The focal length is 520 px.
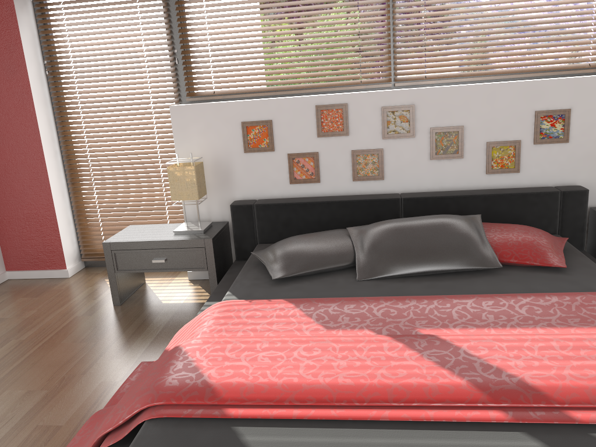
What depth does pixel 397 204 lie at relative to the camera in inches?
124

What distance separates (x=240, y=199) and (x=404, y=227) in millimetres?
1238

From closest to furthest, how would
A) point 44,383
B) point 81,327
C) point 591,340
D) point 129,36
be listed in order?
1. point 591,340
2. point 44,383
3. point 81,327
4. point 129,36

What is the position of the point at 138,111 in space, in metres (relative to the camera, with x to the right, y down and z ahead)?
(-1.15, -0.81, 3.73)

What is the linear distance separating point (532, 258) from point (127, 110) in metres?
2.80

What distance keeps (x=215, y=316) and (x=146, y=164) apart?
1890mm

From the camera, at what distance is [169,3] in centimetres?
348

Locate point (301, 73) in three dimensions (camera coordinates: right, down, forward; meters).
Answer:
(0.02, -1.03, 3.53)

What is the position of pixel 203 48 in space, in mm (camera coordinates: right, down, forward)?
(-652, -1206, 3559)

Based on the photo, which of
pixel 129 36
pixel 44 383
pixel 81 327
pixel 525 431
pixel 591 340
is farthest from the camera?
pixel 129 36

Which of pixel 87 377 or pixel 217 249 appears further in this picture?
pixel 217 249

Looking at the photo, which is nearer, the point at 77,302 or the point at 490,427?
the point at 490,427

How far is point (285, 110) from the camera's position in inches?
129

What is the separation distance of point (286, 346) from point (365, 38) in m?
2.27

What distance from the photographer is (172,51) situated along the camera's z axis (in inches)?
140

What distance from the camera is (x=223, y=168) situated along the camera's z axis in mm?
3419

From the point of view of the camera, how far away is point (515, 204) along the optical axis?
3.07m

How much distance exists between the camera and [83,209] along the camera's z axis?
391 centimetres

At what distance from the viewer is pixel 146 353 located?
8.69ft

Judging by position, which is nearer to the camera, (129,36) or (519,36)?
(519,36)

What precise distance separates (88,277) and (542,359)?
3.21 m

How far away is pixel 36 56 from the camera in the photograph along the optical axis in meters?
3.60

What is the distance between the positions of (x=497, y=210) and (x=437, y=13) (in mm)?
1306
